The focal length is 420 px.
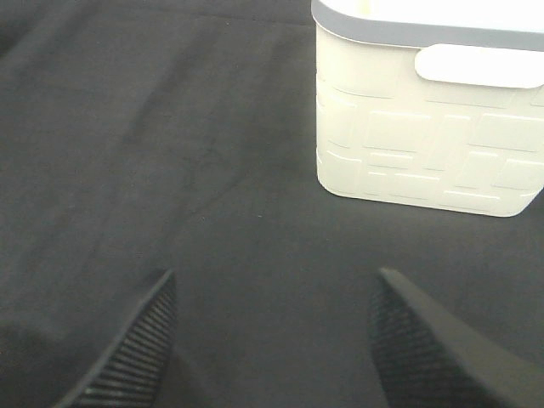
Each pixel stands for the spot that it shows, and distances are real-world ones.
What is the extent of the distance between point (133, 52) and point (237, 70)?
0.527 feet

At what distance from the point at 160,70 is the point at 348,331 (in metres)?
0.437

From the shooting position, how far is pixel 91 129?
529 millimetres

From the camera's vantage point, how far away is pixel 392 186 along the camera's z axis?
427mm

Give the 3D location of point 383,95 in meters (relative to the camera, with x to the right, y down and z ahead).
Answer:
(0.088, -0.074, 0.336)

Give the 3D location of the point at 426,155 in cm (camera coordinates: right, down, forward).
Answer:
(13.8, -3.0, 38.2)

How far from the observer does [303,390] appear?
13.23 inches

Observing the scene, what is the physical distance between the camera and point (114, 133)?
0.525 m

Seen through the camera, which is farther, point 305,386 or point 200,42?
point 200,42

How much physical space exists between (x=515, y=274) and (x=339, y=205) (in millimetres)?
175

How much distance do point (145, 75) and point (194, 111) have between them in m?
0.108

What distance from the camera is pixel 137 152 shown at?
505 millimetres

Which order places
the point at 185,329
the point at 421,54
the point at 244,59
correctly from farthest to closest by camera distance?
the point at 244,59
the point at 185,329
the point at 421,54

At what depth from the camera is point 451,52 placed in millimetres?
290

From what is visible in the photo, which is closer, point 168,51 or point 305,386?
point 305,386

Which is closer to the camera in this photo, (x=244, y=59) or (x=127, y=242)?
(x=127, y=242)

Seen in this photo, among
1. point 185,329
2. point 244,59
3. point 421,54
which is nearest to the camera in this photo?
point 421,54

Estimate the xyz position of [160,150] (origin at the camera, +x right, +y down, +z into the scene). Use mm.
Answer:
(-133, -47, 506)

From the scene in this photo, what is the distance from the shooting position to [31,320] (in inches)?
14.84

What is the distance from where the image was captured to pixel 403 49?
0.981 ft

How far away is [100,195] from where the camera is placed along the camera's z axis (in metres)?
0.465

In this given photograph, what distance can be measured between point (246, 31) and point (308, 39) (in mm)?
100

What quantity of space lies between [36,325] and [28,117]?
290 mm
